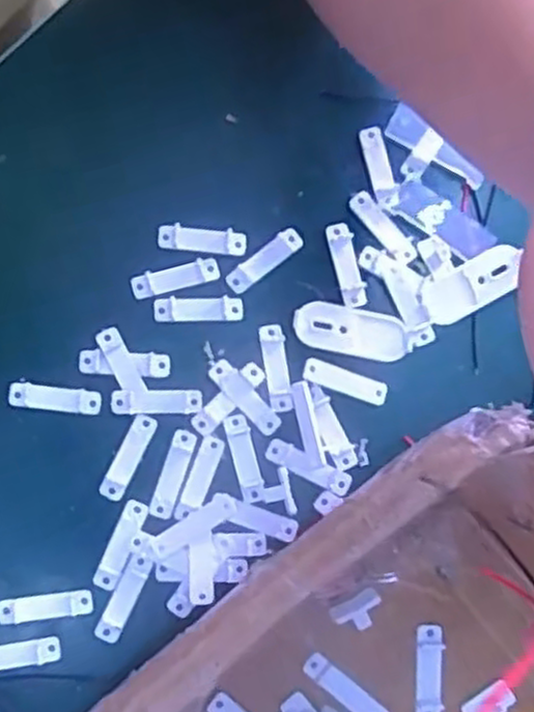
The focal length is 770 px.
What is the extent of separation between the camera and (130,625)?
29.6cm

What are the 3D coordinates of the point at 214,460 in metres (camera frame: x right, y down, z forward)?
(-0.022, 0.044, 0.316)

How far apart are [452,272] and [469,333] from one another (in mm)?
27

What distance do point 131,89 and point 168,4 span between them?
4.1 cm

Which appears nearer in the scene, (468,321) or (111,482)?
(111,482)

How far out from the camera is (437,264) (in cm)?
34.5

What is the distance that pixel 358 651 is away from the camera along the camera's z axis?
294 mm

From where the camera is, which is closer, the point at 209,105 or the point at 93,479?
the point at 93,479

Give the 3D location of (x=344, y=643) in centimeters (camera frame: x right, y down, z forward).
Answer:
(3.0, 11.2, 29.4)

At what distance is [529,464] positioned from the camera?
0.262 m

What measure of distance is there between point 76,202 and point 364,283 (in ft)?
0.446

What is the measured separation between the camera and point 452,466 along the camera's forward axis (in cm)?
24.2

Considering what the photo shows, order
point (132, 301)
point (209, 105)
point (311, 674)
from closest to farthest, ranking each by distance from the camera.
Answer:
point (311, 674) < point (132, 301) < point (209, 105)

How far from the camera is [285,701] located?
0.285m

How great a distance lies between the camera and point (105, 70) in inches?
14.59

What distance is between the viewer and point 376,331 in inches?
13.28

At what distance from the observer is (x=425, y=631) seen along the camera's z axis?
29.8 cm

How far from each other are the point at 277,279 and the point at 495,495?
125 millimetres

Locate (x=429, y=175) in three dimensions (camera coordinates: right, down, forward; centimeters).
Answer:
(7.0, -7.8, 35.8)

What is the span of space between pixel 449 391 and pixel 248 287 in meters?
0.097

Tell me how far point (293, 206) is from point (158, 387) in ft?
0.329

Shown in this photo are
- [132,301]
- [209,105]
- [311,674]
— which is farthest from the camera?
[209,105]
